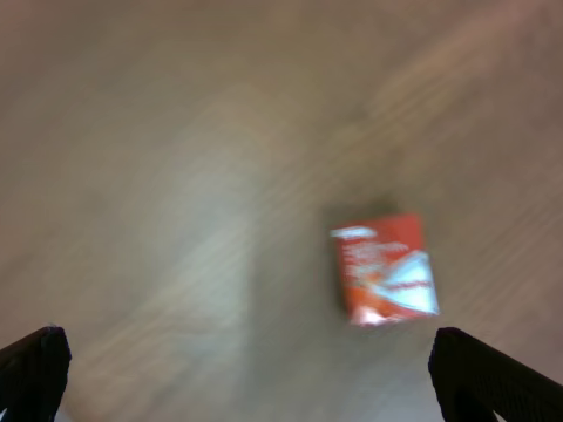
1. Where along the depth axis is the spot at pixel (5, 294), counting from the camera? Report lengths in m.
I'd estimate 0.337 metres.
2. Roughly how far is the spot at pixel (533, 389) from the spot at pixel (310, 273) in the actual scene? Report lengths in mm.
It's about 287 millimetres.
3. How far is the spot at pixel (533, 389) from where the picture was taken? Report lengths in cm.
The depth is 6.7 centimetres.
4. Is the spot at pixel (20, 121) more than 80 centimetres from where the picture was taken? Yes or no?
no
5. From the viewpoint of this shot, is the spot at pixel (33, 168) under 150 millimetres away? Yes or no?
no
